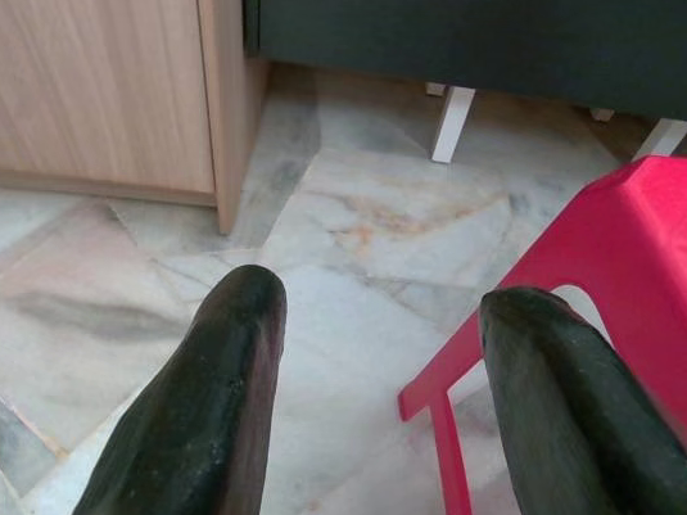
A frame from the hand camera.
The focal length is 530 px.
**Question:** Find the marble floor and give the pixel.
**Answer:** [316, 234]

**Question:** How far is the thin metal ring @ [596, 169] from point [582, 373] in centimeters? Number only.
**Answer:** can't see any thin metal ring

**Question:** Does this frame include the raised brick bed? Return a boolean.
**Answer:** false

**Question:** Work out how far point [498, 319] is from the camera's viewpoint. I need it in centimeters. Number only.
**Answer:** 9.0

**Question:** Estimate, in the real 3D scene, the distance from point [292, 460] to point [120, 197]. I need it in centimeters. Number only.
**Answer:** 50.5

